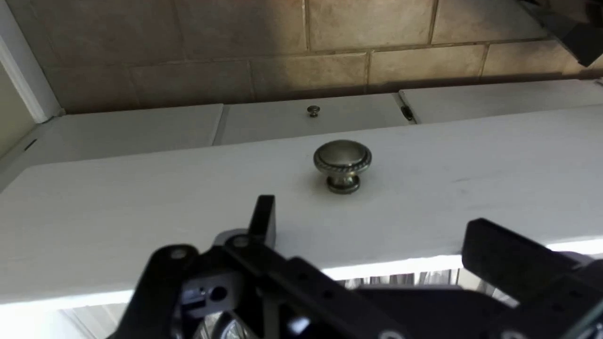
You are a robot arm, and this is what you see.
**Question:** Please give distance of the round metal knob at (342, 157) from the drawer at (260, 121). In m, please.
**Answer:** 0.65

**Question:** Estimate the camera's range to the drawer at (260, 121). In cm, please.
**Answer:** 79

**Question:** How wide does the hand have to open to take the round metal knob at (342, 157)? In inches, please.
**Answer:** 1

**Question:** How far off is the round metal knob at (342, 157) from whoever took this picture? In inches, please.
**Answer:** 7

